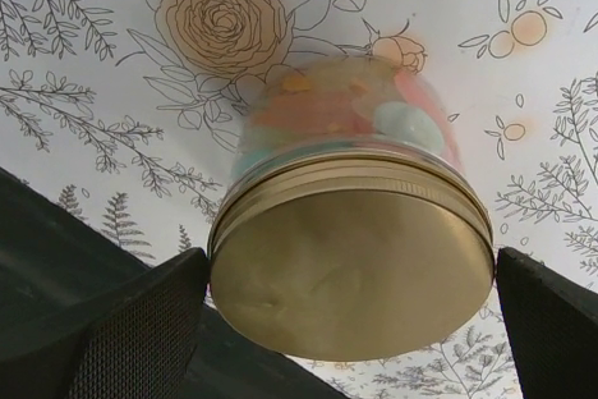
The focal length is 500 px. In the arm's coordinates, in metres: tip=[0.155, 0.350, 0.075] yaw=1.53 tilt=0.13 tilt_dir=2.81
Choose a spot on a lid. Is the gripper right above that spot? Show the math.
Lid: pixel (353, 310)
Going straight down, the gripper lands at: (351, 258)
Gap right in the picture: about 0.000 m
Gap up in the picture: about -0.010 m
Picture right, in the arm's axes = (cos(yaw), sin(yaw)) = (cos(1.53), sin(1.53)) = (0.041, 0.999)
Picture up, in the arm's axes = (-sin(yaw), cos(yaw)) = (-0.999, 0.041)
Move = gap right * picture right + gap up * picture up = 0.000 * (0.041, 0.999) + (-0.010) * (-0.999, 0.041) = (0.010, 0.000) m
Goal = tip + move = (0.155, 0.350) + (0.010, 0.000) = (0.165, 0.350) m
Length of the move = sqrt(0.010^2 + 0.000^2) = 0.010 m
Lined up (within 0.02 m)? 0.010 < 0.02, so yes
